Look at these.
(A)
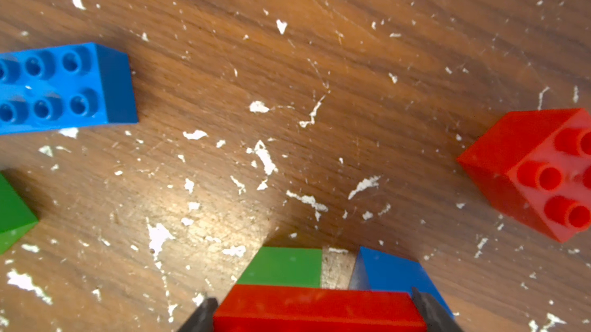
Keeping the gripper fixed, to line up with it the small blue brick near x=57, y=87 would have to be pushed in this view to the right.
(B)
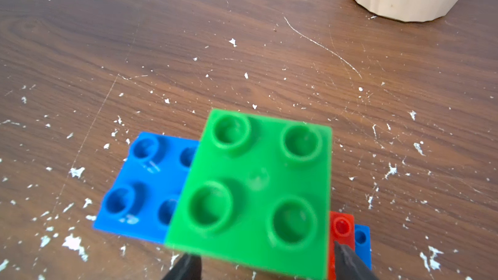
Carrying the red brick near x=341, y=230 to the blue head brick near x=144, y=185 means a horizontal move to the left in the frame.
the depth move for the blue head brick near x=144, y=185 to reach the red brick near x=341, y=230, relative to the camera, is farther
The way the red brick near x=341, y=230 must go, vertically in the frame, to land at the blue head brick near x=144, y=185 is up.
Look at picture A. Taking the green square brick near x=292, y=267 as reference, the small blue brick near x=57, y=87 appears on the left side in the photo.
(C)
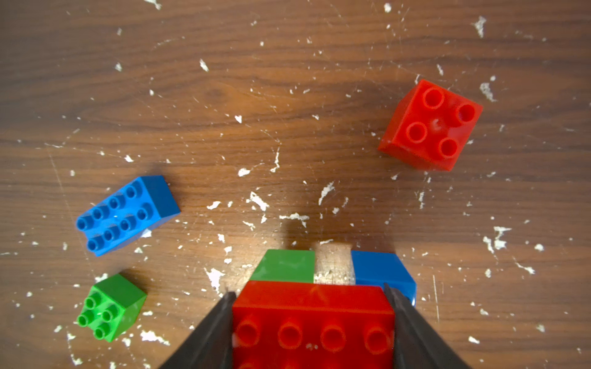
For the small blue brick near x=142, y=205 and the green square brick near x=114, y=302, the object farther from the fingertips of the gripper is the green square brick.
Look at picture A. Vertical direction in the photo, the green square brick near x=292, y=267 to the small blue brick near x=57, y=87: up.
